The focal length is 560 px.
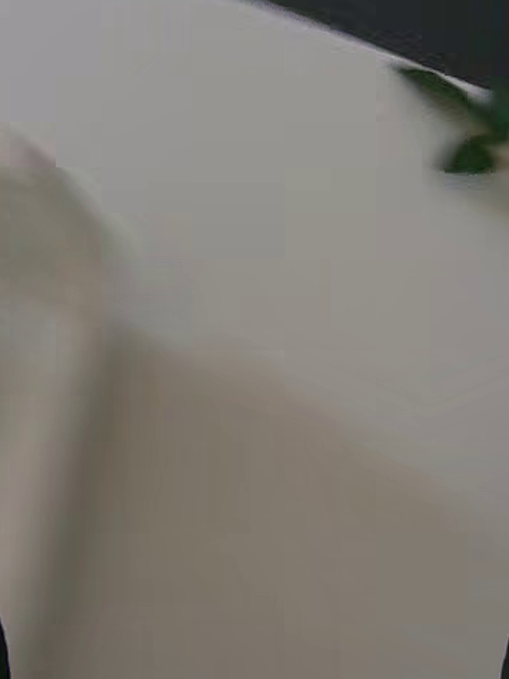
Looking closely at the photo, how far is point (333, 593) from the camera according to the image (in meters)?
0.335

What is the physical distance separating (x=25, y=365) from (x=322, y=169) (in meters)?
0.226

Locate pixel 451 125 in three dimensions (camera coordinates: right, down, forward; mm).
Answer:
(144, -157, 410)

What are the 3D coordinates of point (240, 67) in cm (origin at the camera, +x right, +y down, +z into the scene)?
(-0.9, -18.2, 37.6)

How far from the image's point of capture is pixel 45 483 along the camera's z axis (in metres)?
0.302

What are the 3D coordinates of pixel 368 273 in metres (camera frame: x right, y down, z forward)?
(0.076, -0.044, 0.375)

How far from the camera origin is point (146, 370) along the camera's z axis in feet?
1.081

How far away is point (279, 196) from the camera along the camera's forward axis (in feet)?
1.207

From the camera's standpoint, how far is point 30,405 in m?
0.303

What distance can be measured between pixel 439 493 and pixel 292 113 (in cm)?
27.1

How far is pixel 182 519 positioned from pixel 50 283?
0.151 m

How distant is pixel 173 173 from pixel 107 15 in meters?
0.112

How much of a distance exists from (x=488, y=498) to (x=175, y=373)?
22.4cm

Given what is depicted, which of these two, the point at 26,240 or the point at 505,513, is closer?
the point at 26,240

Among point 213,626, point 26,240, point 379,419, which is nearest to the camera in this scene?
point 26,240

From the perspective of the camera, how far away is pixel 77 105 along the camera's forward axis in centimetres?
34.5

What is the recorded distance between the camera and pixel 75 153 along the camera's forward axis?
0.340 metres

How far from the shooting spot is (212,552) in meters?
0.322

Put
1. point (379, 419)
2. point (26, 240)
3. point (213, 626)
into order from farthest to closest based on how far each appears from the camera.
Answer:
point (379, 419) > point (213, 626) > point (26, 240)

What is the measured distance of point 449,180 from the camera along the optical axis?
1.321ft

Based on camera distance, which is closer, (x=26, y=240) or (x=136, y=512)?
(x=26, y=240)

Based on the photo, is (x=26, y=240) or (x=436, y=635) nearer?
(x=26, y=240)
